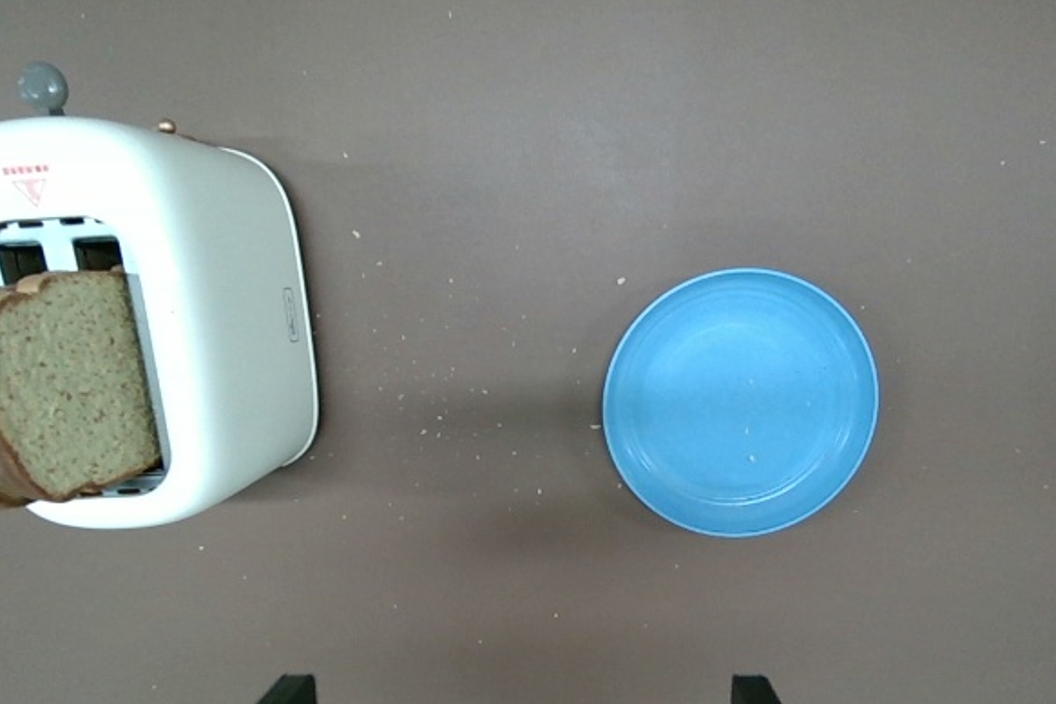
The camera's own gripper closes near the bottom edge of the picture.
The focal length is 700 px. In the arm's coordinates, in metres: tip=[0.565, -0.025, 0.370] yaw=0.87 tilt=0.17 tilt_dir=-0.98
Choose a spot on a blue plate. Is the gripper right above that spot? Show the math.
Blue plate: at (739, 408)
Going straight down, the gripper lands at: (580, 381)
Gap right in the image ≈ 0.119 m
Gap up in the image ≈ -0.020 m
Image right, in the arm's axes = (cos(yaw), sin(yaw)) = (cos(0.87), sin(0.87)) = (0.645, 0.764)
Image up, in the arm's axes = (-sin(yaw), cos(yaw)) = (-0.764, 0.645)
Move = gap right · image right + gap up · image up = 0.119 · (0.645, 0.764) + (-0.020) · (-0.764, 0.645) = (0.092, 0.078) m
Goal = tip + move = (0.565, -0.025) + (0.092, 0.078) = (0.657, 0.053) m
Length of the move = √(0.092² + 0.078²) = 0.121 m
Lined up (within 0.02 m)? 0.121 ≥ 0.02, so no
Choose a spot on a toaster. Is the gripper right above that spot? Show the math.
Toaster: at (84, 194)
Going straight down, the gripper lands at: (580, 381)
Gap right in the image ≈ -0.244 m
Gap up in the image ≈ 0.131 m
Image right, in the arm's axes = (cos(yaw), sin(yaw)) = (cos(0.87), sin(0.87)) = (0.645, 0.764)
Image up, in the arm's axes = (-sin(yaw), cos(yaw)) = (-0.764, 0.645)
Move = gap right · image right + gap up · image up = -0.244 · (0.645, 0.764) + 0.131 · (-0.764, 0.645) = (-0.257, -0.102) m
Goal = tip + move = (0.565, -0.025) + (-0.257, -0.102) = (0.308, -0.127) m
Length of the move = √((-0.257)² + (-0.102)²) = 0.277 m
Lined up (within 0.02 m)? 0.277 ≥ 0.02, so no
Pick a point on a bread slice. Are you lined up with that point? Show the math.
Bread slice: at (71, 433)
Going straight down, the gripper lands at: (580, 381)
Gap right in the image ≈ -0.241 m
Gap up in the image ≈ 0.016 m (measured in the arm's xy plane; from this camera angle, the point appears below the landing spot)
Image right, in the arm's axes = (cos(yaw), sin(yaw)) = (cos(0.87), sin(0.87)) = (0.645, 0.764)
Image up, in the arm's axes = (-sin(yaw), cos(yaw)) = (-0.764, 0.645)
Move = gap right · image right + gap up · image up = -0.241 · (0.645, 0.764) + 0.016 · (-0.764, 0.645) = (-0.168, -0.174) m
Goal = tip + move = (0.565, -0.025) + (-0.168, -0.174) = (0.397, -0.199) m
Length of the move = √((-0.168)² + (-0.174)²) = 0.242 m
Lined up (within 0.02 m)? 0.242 ≥ 0.02, so no
